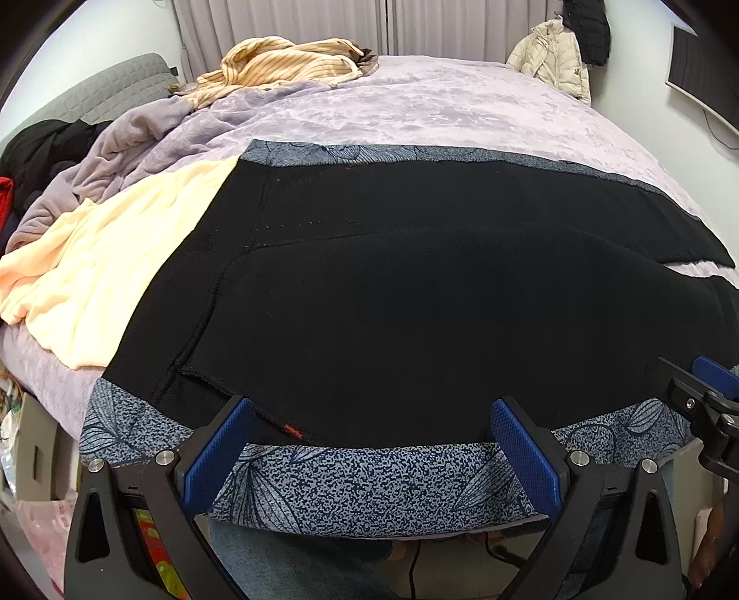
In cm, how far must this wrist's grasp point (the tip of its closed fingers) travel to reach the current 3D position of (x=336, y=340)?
2.9

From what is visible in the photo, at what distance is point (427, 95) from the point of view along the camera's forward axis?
42.9 centimetres

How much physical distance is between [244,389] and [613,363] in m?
0.21

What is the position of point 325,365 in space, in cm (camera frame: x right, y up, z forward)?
(-2.2, -2.5, 13.5)

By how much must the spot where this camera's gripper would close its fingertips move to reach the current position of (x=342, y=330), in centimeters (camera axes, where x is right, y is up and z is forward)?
(-1.4, 2.7, 1.2)

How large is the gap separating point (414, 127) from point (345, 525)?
436 millimetres

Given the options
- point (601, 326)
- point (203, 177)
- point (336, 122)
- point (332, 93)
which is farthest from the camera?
point (332, 93)

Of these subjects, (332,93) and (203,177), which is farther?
(332,93)

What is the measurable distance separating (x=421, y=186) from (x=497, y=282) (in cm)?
12.9

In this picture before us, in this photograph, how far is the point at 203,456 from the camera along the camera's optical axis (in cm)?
6.6

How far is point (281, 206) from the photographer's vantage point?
0.755 ft

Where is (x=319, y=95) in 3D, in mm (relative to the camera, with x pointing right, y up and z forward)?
(-110, 472, 475)

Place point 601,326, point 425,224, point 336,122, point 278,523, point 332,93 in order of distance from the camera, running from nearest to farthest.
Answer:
point 278,523 → point 601,326 → point 425,224 → point 336,122 → point 332,93

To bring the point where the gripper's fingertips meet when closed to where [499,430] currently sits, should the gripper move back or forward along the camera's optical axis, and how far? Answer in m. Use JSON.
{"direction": "back", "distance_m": 0.033}

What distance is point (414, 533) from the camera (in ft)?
0.33

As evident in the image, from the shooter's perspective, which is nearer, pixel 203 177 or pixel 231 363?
pixel 231 363

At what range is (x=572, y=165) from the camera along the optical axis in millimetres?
255

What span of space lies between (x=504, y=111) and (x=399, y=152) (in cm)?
32.7

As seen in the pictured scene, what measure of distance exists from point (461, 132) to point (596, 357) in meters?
0.35

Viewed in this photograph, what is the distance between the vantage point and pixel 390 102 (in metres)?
0.41

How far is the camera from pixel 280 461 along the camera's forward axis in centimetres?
11.0

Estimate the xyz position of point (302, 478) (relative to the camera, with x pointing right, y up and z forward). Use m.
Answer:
(-0.029, -0.071, 0.106)

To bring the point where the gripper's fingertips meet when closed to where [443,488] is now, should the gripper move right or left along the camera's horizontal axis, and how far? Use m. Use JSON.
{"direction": "right", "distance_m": 0.032}

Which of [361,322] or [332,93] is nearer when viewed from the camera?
[361,322]

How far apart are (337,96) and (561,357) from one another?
592 mm

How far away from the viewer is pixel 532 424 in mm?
82

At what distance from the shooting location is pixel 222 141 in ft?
1.29
